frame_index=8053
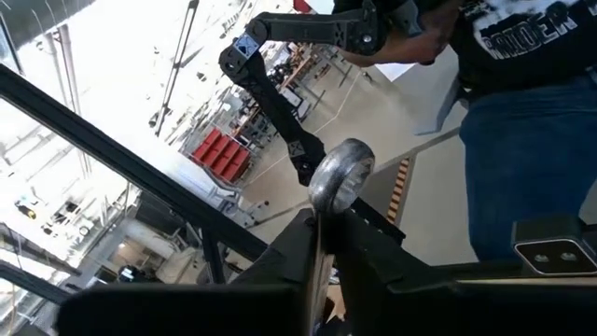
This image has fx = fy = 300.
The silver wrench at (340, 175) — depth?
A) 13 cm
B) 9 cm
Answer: B
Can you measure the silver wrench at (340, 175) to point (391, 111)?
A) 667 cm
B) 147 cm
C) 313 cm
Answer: C
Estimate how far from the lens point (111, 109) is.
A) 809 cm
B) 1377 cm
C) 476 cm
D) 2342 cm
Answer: C
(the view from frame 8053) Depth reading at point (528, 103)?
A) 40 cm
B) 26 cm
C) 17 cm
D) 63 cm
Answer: D
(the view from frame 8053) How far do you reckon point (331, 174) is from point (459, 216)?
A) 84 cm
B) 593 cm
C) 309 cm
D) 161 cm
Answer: D
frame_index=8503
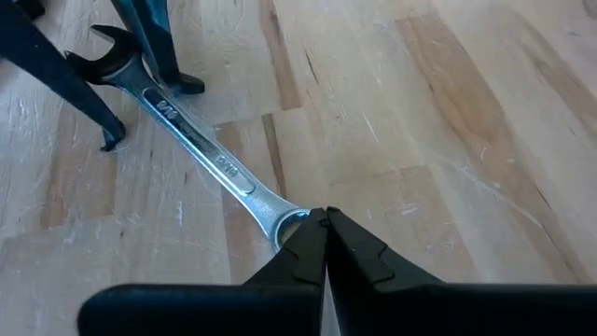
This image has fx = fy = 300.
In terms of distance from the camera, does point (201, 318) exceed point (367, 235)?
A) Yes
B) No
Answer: B
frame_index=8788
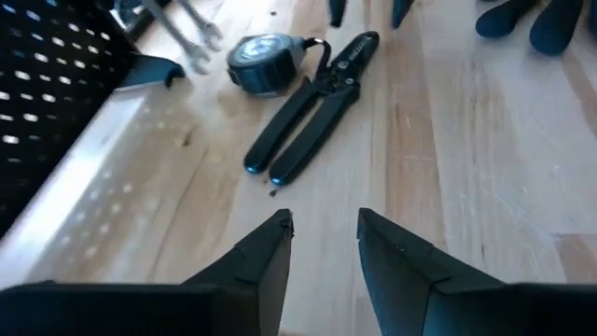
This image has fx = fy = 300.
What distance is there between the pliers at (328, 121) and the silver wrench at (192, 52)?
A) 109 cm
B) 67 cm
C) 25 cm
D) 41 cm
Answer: C
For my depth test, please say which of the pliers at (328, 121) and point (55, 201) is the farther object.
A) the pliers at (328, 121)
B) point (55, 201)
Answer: B
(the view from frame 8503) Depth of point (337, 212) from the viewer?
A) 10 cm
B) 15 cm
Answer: A
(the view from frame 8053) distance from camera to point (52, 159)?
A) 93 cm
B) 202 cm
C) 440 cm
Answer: C
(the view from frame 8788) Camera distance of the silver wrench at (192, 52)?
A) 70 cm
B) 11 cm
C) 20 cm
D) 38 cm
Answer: D
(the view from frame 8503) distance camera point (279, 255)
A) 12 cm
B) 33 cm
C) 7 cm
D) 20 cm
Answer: C
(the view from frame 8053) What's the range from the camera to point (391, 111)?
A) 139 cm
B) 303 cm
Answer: B
